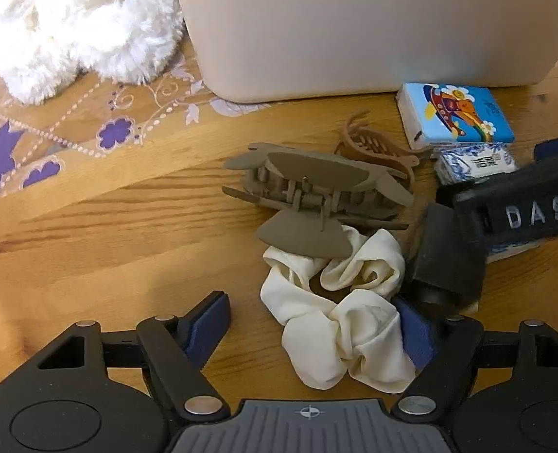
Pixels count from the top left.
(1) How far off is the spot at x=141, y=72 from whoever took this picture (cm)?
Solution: 23.4 centimeters
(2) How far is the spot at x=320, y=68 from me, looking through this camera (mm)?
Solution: 196 millimeters
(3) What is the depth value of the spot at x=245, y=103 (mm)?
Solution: 226 millimeters
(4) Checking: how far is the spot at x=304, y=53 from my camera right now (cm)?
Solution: 18.4 centimeters
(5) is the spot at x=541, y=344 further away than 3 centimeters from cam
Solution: yes
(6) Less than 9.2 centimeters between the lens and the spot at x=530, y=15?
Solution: no
